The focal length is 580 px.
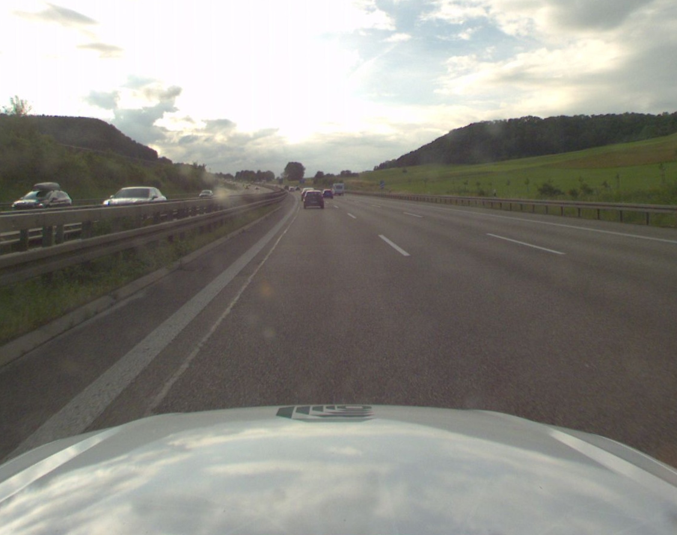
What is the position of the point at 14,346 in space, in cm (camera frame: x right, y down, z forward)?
(-307, 72, 554)

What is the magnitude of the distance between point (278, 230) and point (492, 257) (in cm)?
1101

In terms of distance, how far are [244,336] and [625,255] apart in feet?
32.3

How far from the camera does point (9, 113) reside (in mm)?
59905

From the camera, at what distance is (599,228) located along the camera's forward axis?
20647 mm

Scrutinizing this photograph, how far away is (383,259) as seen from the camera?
41.0ft

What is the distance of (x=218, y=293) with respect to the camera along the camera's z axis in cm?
863

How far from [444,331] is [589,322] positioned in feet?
5.65

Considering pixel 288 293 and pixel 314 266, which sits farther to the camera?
pixel 314 266

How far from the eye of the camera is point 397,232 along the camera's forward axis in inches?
780

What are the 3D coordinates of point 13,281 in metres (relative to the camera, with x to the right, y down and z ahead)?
(-3.51, 0.14, 6.23)

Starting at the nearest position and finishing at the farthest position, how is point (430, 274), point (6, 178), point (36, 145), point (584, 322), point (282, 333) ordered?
point (282, 333) < point (584, 322) < point (430, 274) < point (6, 178) < point (36, 145)

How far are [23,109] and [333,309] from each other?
65400 millimetres

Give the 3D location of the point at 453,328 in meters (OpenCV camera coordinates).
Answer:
(1.21, 0.61, 6.43)

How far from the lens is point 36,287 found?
287 inches

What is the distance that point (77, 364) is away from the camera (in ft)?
17.0

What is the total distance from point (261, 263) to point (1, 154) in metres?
47.0

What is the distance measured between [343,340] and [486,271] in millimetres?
5269

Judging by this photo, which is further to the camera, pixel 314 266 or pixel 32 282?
pixel 314 266

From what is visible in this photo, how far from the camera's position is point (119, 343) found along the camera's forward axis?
586 centimetres

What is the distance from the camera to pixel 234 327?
653 cm

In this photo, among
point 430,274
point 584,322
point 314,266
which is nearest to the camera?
point 584,322
